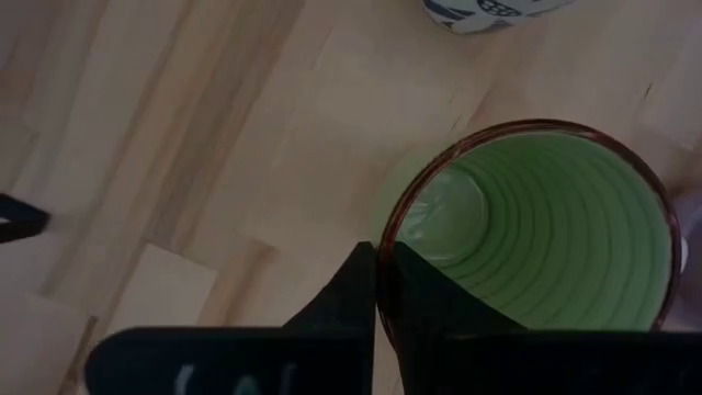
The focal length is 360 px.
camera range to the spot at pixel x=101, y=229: 18 centimetres
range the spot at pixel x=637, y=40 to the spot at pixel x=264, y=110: 22 centimetres
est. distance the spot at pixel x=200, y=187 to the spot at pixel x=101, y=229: 6 centimetres
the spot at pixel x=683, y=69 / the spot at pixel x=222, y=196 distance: 28 centimetres
